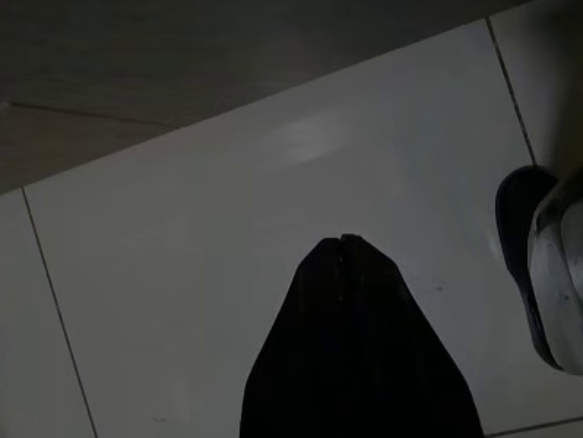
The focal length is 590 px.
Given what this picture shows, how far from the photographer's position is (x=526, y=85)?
60.9 centimetres

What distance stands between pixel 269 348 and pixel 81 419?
807mm

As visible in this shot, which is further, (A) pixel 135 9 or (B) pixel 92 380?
(B) pixel 92 380

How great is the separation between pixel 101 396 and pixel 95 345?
0.071 m

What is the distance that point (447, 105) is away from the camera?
623 millimetres

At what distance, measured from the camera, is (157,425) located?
78.7 centimetres

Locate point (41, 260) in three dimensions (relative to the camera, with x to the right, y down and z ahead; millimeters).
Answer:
(-340, 56, 801)

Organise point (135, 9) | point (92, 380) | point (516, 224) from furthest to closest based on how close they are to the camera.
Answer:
point (92, 380)
point (516, 224)
point (135, 9)

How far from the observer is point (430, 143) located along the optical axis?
2.080ft

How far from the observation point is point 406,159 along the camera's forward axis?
643mm

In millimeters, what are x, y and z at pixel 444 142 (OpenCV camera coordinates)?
(167, -84, 630)

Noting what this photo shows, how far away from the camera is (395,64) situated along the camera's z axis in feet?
2.065

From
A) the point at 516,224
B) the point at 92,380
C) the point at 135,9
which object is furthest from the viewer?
the point at 92,380

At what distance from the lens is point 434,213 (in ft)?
2.110

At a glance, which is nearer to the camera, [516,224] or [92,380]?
[516,224]

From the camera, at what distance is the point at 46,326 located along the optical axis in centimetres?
81.2

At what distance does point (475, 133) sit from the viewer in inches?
24.48

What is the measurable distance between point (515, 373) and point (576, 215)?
0.447 metres

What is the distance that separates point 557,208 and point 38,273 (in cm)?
70.8

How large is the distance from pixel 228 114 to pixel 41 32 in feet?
1.374

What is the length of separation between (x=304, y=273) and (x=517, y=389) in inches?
24.89

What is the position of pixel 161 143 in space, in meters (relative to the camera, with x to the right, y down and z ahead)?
(-0.161, -0.094, 0.725)
